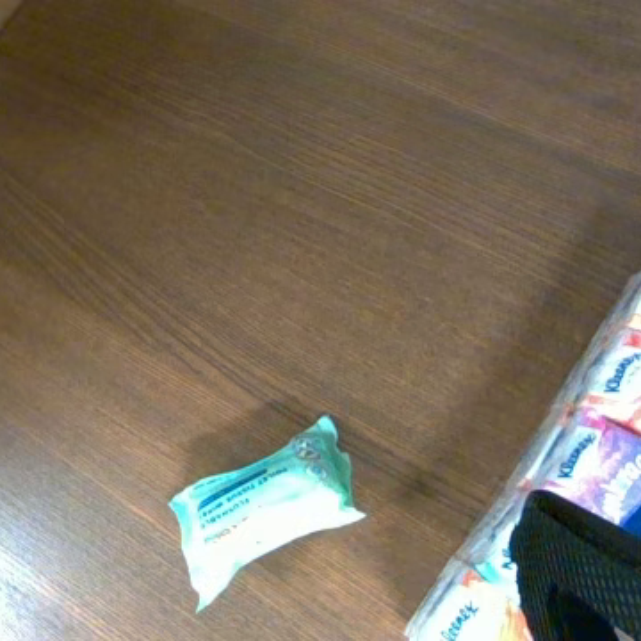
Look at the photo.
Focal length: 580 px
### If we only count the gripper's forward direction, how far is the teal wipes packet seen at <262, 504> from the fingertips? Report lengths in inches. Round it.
Looks like 7 in.

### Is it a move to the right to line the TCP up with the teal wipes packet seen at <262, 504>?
Yes.

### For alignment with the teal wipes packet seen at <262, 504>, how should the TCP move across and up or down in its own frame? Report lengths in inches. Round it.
Shift 1 in right and 7 in down.

